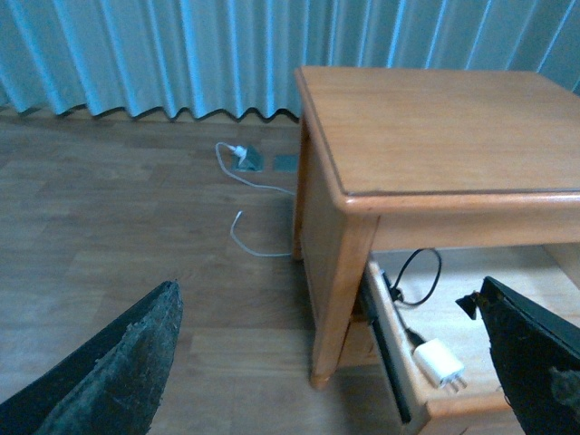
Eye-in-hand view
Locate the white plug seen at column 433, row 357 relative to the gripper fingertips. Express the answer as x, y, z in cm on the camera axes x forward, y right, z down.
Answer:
(32.6, 16.1, 14.2)
